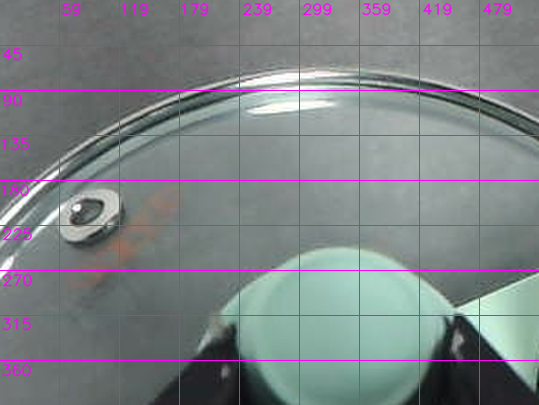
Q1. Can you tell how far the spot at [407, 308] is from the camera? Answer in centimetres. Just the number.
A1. 11.4

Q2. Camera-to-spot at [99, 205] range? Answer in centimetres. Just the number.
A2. 17.5

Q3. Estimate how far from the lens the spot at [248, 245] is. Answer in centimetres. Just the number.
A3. 18.1

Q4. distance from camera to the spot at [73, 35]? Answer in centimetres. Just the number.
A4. 49.4

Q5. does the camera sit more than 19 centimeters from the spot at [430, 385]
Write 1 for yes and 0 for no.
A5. 0

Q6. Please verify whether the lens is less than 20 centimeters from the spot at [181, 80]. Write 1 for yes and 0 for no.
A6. 0

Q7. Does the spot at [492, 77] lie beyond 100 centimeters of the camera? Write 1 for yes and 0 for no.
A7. 0

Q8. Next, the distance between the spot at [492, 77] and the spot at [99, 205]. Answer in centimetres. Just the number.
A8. 35.3

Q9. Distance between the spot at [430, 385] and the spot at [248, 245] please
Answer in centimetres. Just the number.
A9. 7.8

